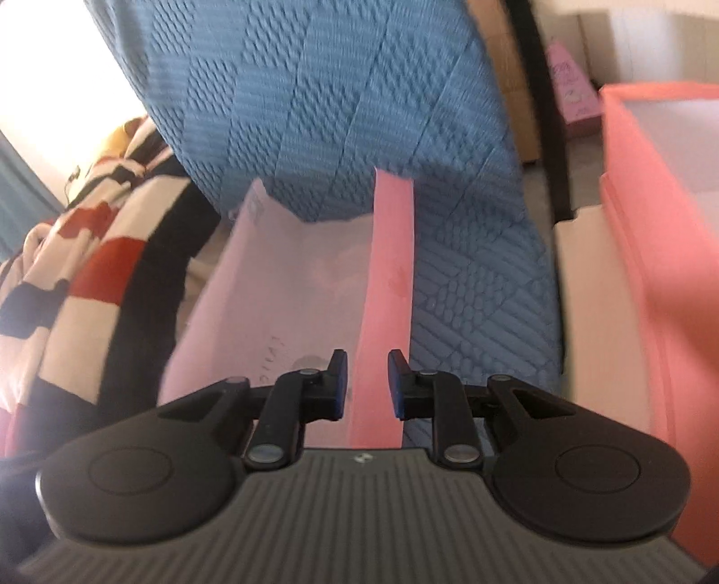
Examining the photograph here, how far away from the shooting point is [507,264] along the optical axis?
0.244m

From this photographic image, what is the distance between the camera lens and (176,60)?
0.243 metres

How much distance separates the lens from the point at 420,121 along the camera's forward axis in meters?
0.248

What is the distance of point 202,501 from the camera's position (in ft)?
0.136

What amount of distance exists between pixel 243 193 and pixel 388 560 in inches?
15.15

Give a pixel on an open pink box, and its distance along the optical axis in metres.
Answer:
[647,252], 0.167 metres

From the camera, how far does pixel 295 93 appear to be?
25.0cm

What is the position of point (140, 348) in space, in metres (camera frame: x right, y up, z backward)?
(-0.250, -0.067, -0.304)

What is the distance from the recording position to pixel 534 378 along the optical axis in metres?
0.182

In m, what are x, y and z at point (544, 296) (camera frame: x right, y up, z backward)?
(0.124, -0.006, -0.213)

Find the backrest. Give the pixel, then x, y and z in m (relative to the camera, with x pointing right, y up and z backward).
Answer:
[324, 99], at (-0.037, 0.157, -0.247)

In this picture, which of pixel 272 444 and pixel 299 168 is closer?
pixel 272 444

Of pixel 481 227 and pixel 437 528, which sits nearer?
pixel 437 528

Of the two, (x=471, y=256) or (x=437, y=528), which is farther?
(x=471, y=256)

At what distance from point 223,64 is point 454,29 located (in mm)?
208

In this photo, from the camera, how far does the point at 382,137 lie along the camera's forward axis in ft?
0.863

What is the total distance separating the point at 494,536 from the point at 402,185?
0.886 ft

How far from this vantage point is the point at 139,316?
0.308 meters

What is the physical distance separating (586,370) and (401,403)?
6.05 inches

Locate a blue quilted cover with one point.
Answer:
(472, 279)

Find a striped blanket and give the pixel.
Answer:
(81, 270)
